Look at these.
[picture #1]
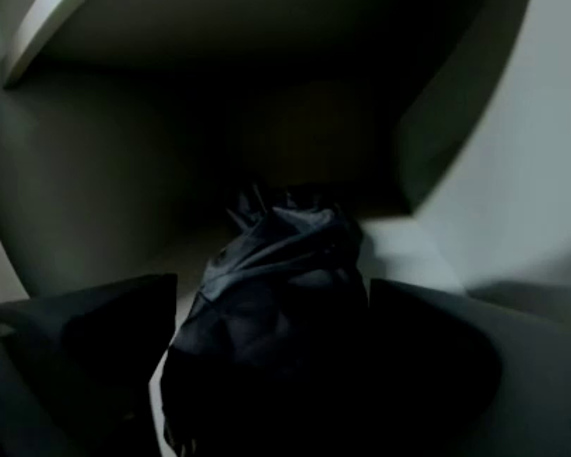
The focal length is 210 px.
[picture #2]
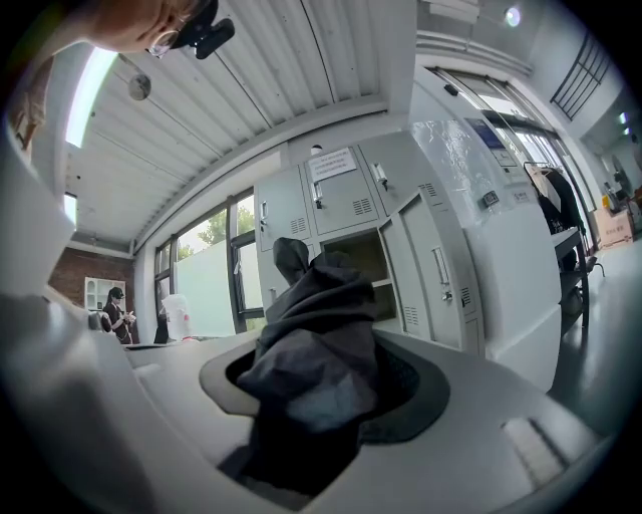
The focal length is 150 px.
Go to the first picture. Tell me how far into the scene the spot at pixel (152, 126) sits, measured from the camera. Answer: 21 cm
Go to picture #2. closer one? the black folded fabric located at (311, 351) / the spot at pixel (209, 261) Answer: the black folded fabric located at (311, 351)
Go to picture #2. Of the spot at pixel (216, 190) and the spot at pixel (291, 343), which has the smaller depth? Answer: the spot at pixel (291, 343)
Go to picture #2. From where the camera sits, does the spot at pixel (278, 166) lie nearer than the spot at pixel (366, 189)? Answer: no
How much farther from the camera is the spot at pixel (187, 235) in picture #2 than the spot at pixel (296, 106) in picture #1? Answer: 183 cm
